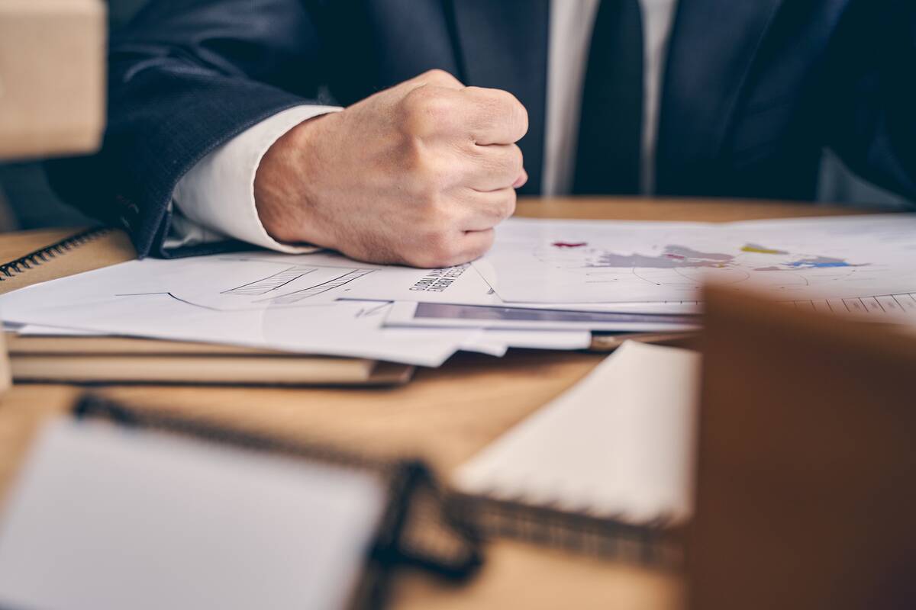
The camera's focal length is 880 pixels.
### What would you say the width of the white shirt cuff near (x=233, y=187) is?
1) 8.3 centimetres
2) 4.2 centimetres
1

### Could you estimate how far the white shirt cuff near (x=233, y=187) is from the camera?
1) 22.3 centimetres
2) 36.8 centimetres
2

